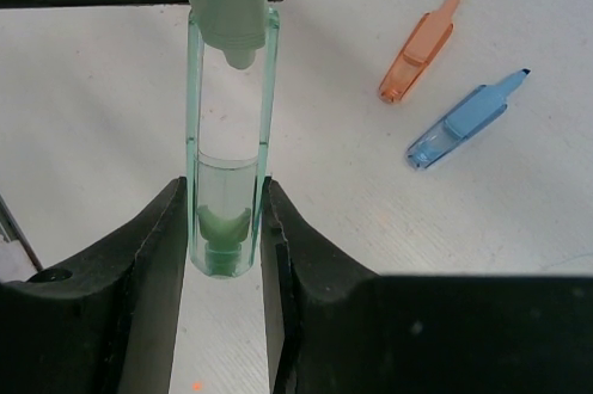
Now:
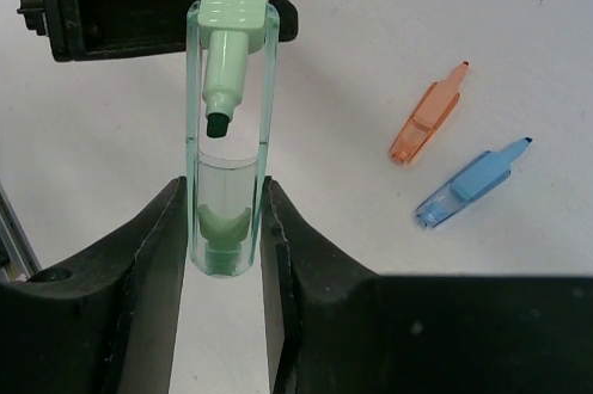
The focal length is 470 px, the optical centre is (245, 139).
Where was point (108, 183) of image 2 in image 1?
[83, 136]
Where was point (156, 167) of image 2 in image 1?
[132, 117]
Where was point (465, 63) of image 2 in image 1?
out of view
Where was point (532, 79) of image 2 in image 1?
[531, 5]
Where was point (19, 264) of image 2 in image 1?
out of view
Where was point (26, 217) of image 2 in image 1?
[0, 176]
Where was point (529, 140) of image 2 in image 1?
[526, 71]
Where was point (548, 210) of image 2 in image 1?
[545, 145]
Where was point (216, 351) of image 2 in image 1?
[205, 303]
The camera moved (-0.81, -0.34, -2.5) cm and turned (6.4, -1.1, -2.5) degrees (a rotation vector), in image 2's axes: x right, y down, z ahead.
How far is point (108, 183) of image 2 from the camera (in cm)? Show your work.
Match in image 1: (83, 136)
Lens distortion: small
With the camera's turn undone = (83, 136) rotated by (-6.4, 1.1, 2.5) degrees = (91, 182)
Parallax in x = 91 - 108 = -17 px
Pixels from centre = 91 - 245 = -154 px
Depth = (focal length * move right - pixels from centre * move ahead) / parallax = (470 * (-0.81) - (-154) * (-2.5)) / (-17) = (-380.7 - 385) / (-17) = -765.7 / (-17) = 45.0 cm
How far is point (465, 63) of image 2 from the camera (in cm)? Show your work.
Match in image 1: out of view, so can't triangulate
Depth by eye ~ 42.6 cm
